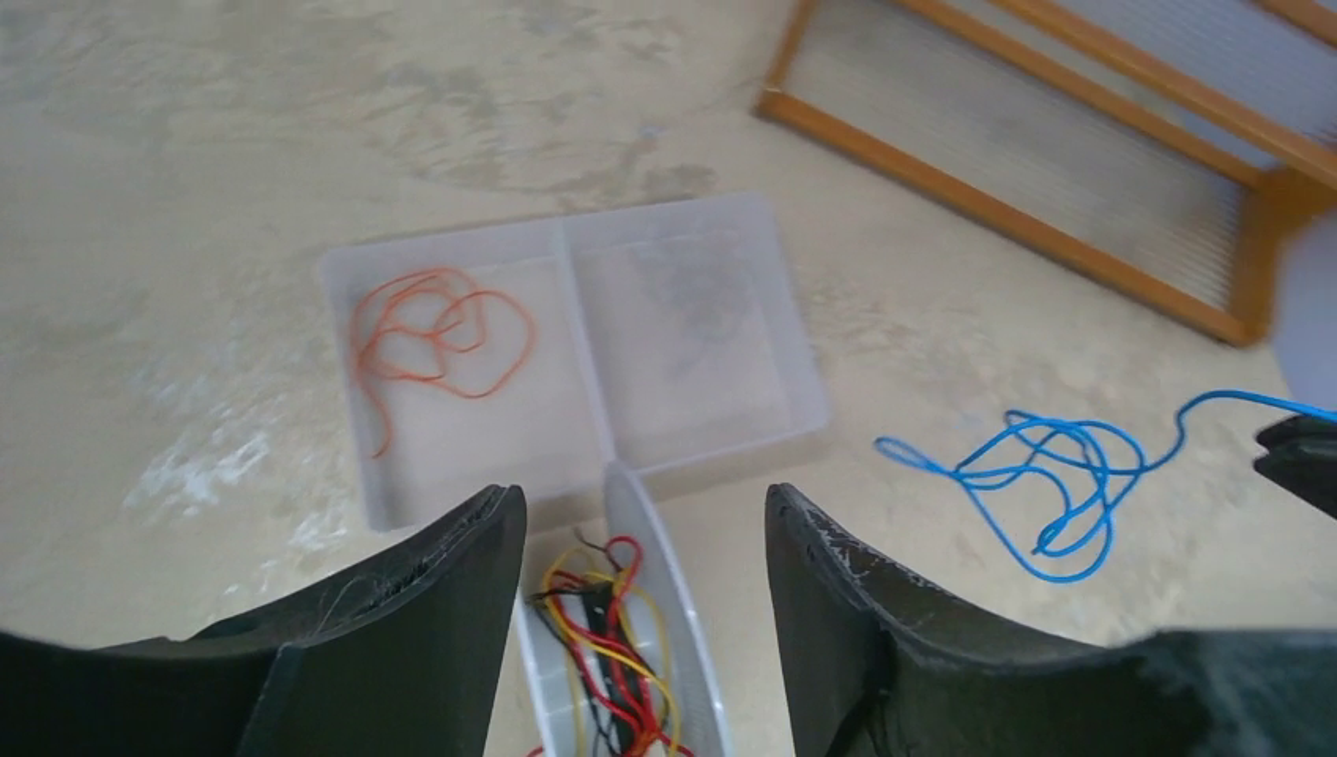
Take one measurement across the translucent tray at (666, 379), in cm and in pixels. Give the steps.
Physical size ≈ 31.9 cm
Edges: (348, 392), (796, 309)
Size in pixels = √((796 - 348)² + (392 - 309)²) = 456 px
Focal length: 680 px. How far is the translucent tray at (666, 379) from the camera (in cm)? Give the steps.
Distance = focal length × physical size / size in pixels = 680 × 31.9 / 456 = 47.6 cm
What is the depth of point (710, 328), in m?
0.502
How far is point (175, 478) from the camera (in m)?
0.403
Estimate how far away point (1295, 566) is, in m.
0.581
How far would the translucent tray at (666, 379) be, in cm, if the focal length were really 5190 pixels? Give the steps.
Distance = focal length × physical size / size in pixels = 5190 × 31.9 / 456 = 363.1 cm
